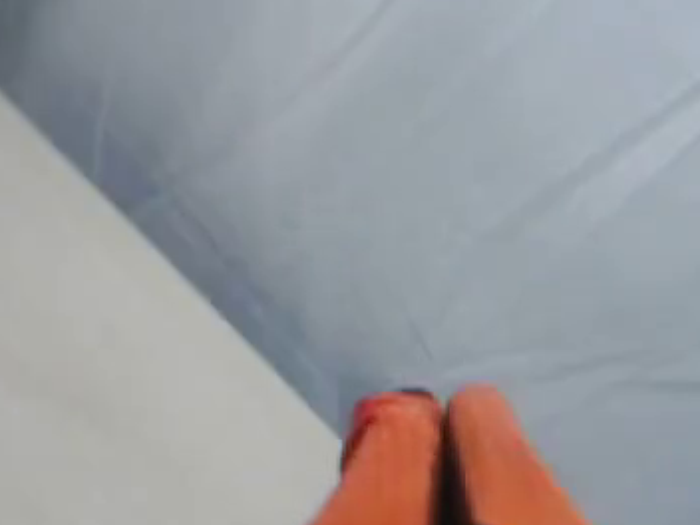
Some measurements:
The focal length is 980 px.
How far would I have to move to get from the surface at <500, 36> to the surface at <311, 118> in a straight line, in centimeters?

Somewhere around 15.4cm.

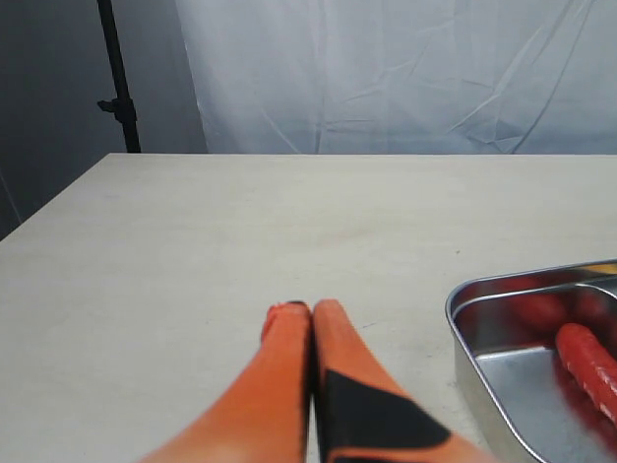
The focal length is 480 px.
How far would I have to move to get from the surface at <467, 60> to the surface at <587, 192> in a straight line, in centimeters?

Somewhere around 23.6cm.

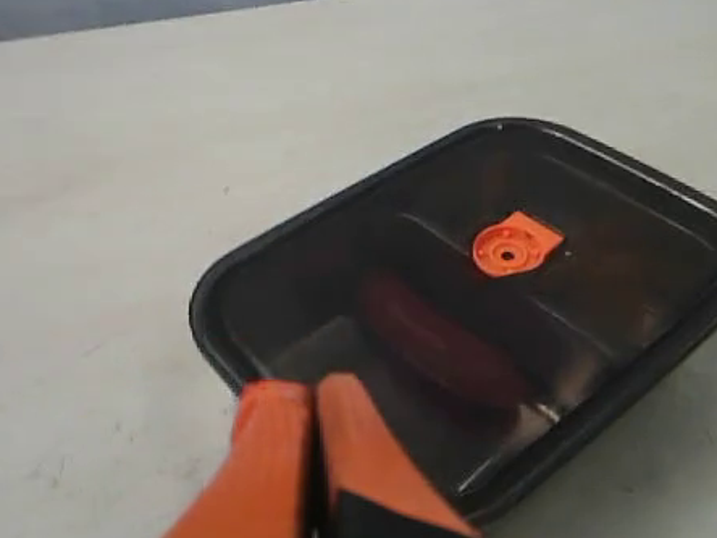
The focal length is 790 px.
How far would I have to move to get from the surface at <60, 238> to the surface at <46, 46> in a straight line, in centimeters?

Somewhere around 23.2cm.

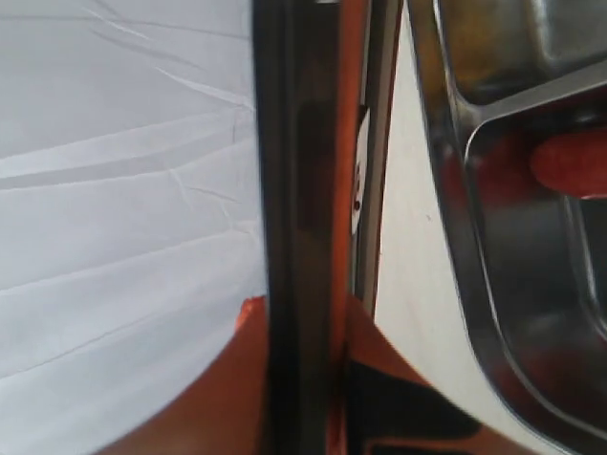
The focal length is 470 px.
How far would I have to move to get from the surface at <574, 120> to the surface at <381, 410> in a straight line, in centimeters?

Somewhere around 18.4cm.

